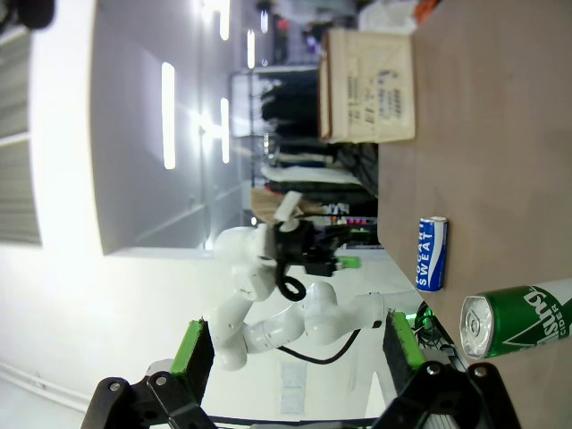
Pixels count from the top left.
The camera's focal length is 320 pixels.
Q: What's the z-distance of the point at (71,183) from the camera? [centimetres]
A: 179.2 cm.
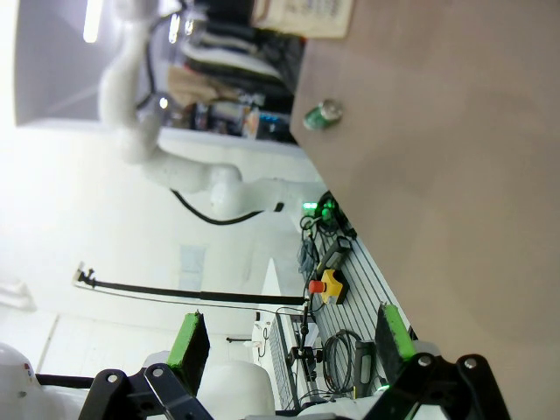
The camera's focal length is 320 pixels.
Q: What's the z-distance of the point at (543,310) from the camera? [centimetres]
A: 19.4 cm.
